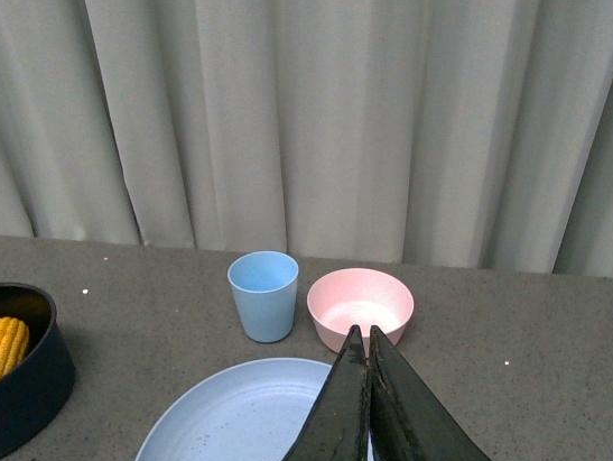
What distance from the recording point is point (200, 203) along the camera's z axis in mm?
662

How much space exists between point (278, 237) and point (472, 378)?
327 millimetres

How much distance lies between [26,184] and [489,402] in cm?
70.4

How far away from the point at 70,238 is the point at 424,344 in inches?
22.48

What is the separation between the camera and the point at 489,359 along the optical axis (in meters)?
0.479

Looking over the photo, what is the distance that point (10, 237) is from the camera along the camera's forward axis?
0.731 meters

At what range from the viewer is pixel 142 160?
608 mm

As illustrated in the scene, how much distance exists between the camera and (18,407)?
38.5 centimetres

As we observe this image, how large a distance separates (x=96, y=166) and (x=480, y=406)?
0.571 metres

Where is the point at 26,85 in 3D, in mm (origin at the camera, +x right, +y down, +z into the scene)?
(-358, -185, 577)

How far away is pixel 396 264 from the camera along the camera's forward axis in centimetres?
64.5

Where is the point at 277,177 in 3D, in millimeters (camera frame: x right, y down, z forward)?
(-39, -71, 607)

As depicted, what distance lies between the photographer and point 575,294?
0.574 m

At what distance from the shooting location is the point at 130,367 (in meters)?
0.483

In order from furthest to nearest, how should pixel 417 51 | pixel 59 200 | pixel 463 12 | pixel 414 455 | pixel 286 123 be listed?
pixel 59 200 → pixel 286 123 → pixel 417 51 → pixel 463 12 → pixel 414 455

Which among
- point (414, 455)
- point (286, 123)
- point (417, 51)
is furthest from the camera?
point (286, 123)

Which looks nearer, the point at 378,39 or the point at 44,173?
the point at 378,39

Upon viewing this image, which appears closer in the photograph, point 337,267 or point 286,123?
point 286,123

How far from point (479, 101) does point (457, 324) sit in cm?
26.8

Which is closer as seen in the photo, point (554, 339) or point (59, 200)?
point (554, 339)

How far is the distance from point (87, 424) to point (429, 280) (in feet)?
1.425

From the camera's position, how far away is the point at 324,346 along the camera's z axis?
50.3 centimetres

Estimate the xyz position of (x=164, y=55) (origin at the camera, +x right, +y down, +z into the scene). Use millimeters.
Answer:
(-178, -219, 564)
